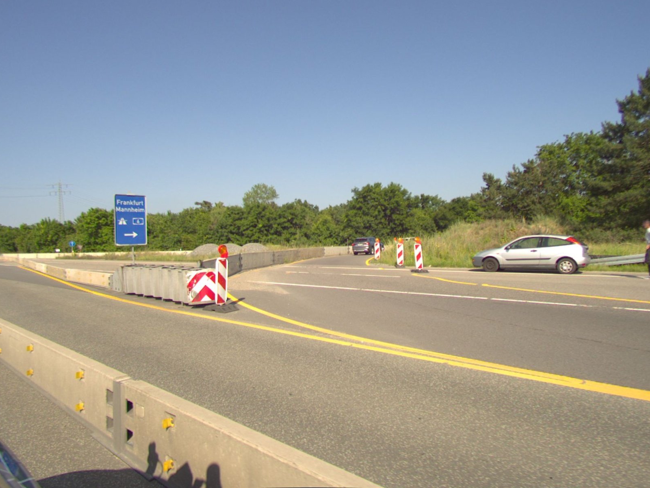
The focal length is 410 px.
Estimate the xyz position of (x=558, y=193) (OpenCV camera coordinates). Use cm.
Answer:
(2705, -573, 4778)

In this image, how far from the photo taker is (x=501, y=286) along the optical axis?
11.4 meters

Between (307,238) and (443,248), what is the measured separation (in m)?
43.8

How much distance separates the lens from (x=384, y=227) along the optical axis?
67.5 meters

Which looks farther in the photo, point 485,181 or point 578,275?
point 485,181

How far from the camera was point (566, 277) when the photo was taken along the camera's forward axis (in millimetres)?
13720

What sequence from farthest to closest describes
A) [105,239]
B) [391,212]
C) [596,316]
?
1. [105,239]
2. [391,212]
3. [596,316]

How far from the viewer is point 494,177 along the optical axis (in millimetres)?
44276

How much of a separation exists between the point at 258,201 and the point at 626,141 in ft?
176

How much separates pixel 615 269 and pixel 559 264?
8.91 ft

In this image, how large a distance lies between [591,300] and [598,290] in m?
1.69

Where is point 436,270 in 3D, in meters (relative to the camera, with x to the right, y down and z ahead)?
(4.88, 1.14, 17.96)

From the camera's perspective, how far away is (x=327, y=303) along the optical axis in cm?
963

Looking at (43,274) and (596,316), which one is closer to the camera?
(596,316)

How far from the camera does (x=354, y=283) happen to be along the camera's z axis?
13.2m

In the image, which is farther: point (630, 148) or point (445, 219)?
point (445, 219)

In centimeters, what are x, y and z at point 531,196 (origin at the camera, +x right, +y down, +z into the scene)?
(2161, -488, 4311)

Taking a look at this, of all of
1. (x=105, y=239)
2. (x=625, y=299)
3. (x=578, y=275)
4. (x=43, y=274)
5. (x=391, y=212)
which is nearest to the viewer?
(x=625, y=299)

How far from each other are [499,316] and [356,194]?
205 feet

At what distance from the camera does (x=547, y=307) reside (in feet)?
26.1

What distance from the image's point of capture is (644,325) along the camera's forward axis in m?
6.46

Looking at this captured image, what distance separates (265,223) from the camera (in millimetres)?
66092

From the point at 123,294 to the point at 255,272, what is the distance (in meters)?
7.31
